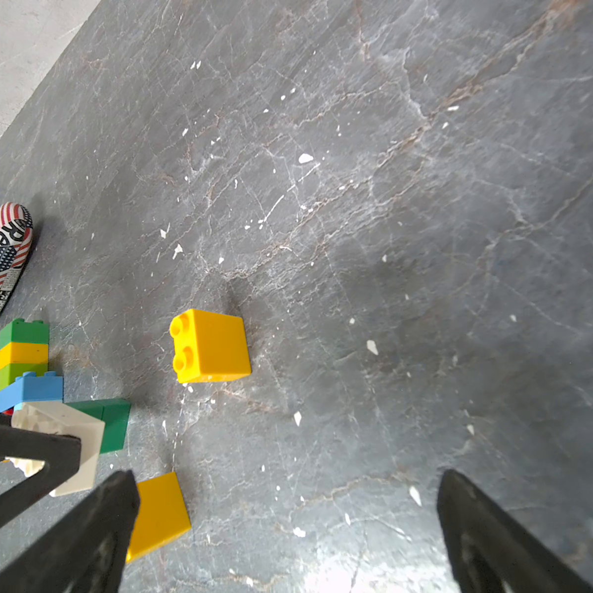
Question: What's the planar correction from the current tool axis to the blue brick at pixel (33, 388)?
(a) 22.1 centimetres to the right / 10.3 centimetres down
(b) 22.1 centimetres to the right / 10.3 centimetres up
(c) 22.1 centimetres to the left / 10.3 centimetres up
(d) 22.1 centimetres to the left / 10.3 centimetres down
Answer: d

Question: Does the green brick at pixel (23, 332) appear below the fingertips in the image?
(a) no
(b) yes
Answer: a

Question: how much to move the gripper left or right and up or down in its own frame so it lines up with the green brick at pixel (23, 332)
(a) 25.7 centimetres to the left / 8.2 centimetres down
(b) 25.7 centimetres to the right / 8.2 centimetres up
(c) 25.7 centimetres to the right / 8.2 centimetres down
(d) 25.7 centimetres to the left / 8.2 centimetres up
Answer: a

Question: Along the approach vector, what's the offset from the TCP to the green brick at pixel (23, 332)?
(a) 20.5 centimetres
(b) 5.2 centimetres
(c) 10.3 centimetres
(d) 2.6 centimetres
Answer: a

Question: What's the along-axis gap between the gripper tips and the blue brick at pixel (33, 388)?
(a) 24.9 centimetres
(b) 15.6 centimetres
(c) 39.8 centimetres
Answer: b

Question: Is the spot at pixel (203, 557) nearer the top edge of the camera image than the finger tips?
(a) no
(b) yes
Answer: a

